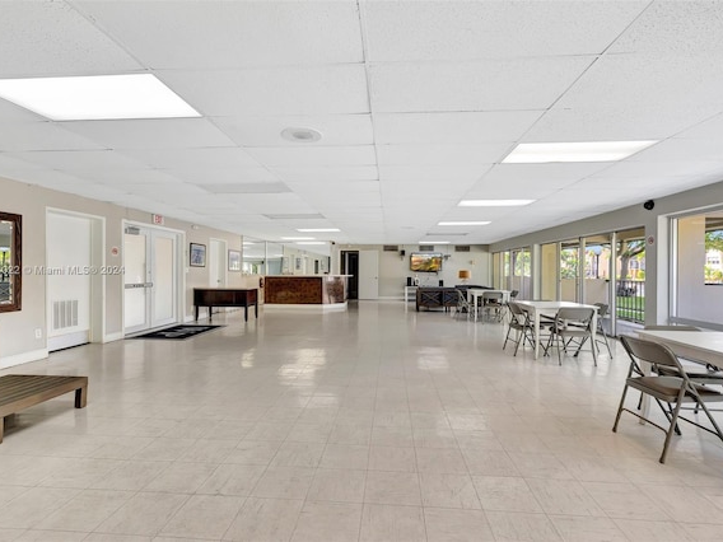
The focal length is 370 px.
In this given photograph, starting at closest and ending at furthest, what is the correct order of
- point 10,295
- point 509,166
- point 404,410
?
point 404,410
point 509,166
point 10,295

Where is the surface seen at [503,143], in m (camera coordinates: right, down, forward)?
(1.29, -1.16, 3.35)

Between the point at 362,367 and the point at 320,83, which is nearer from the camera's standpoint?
the point at 320,83

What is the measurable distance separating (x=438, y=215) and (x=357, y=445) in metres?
5.86

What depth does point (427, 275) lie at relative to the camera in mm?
16441

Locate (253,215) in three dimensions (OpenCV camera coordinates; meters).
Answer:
(-2.23, -1.16, 7.81)

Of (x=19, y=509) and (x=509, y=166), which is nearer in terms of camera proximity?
(x=19, y=509)

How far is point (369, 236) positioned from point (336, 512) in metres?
10.6

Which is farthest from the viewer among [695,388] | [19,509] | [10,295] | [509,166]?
[10,295]

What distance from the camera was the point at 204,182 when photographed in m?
4.96

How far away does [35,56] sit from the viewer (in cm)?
210

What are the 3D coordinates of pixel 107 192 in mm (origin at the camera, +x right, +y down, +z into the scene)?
(-3802, -1176, 5665)

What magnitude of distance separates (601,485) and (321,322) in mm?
7642

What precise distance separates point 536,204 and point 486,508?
5564 millimetres

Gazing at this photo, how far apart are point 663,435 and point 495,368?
2.11 m

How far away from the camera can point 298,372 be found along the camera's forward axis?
469 cm

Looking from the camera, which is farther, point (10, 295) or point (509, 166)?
point (10, 295)

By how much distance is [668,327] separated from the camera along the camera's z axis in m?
3.47

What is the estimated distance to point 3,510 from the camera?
2.00 meters

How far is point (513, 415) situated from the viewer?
3.27m

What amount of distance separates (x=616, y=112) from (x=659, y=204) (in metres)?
4.17

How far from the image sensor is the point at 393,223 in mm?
9008

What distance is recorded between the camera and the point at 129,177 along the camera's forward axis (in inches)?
186
